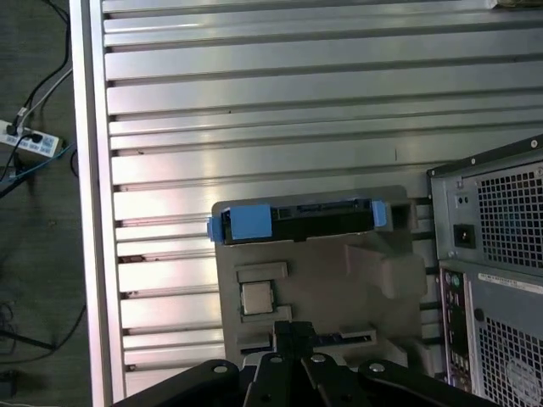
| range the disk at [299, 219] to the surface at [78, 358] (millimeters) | 1305 |
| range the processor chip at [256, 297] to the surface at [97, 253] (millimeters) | 185 |
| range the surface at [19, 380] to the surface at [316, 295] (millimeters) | 1333 |
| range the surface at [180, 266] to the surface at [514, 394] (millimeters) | 326 |
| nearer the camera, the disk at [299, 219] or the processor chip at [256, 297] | disk |
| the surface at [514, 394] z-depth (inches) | 10.6 |
